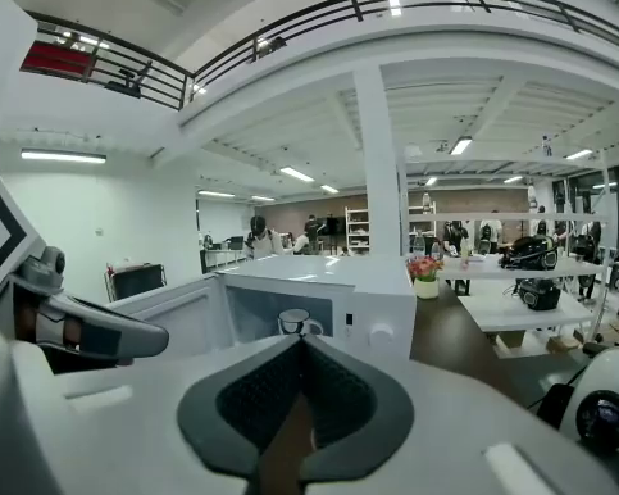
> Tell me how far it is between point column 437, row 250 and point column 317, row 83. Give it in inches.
That's roughly 63.7 in.
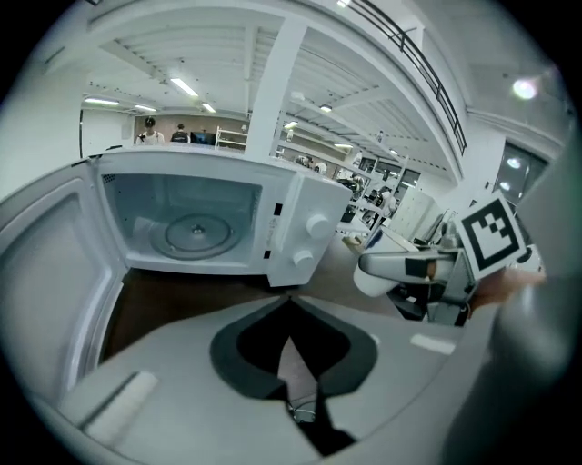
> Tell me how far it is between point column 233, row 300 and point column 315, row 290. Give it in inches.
That's roughly 7.5 in.
